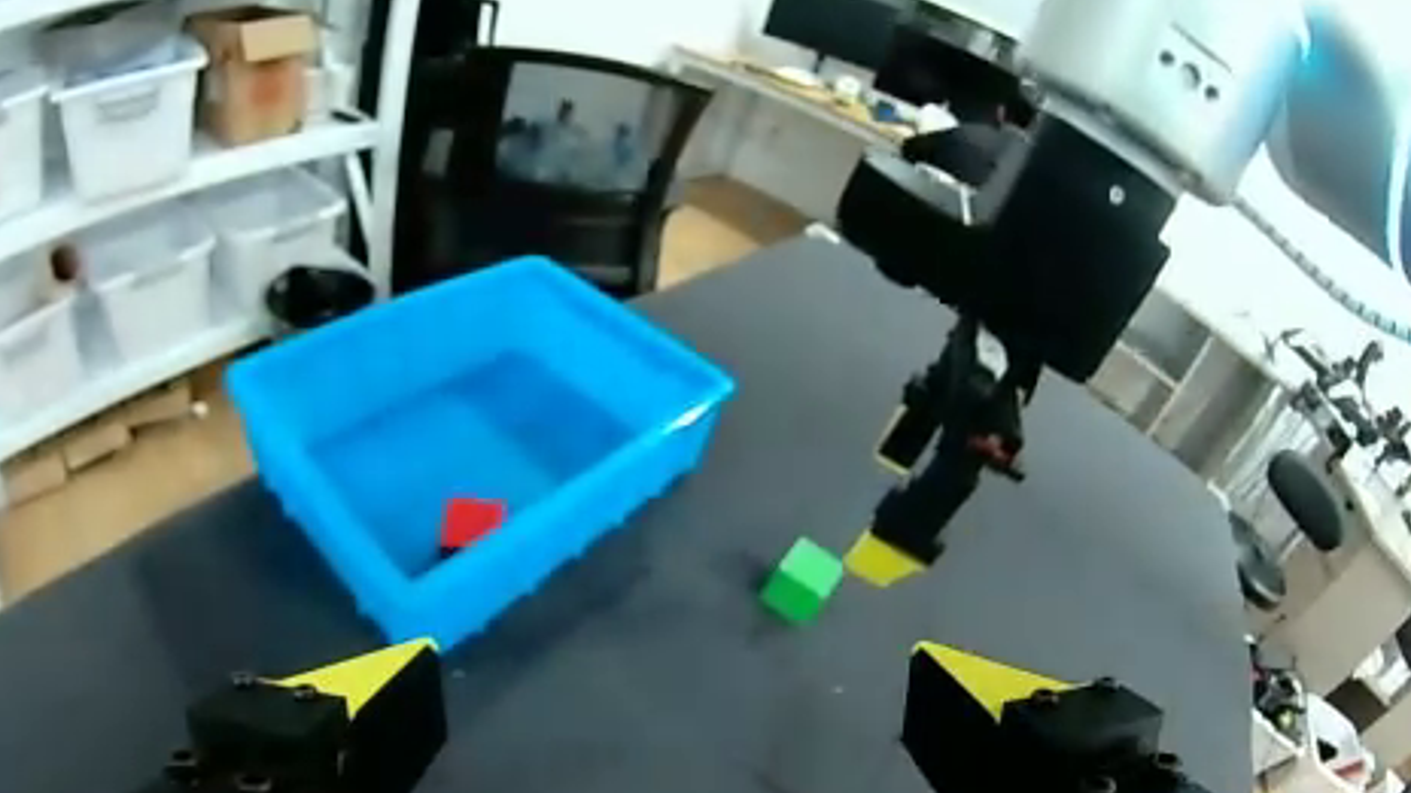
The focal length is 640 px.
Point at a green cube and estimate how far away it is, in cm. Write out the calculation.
Position in the image: (807, 575)
Opposite edges: (780, 616), (824, 550)
Span in the image = √((824 − 780)² + (616 − 550)²) = 79 px
Physical span ≈ 4.3 cm
Distance from the camera = focal length × physical span ÷ span in the image = 640 × 4.3 ÷ 79 = 34.8 cm
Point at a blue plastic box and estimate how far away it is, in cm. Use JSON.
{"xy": [503, 384], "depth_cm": 41.6}
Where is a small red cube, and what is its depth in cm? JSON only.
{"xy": [460, 521], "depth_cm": 28.8}
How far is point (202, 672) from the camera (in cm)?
21.1
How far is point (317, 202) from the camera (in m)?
1.293
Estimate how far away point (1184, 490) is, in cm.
60.7
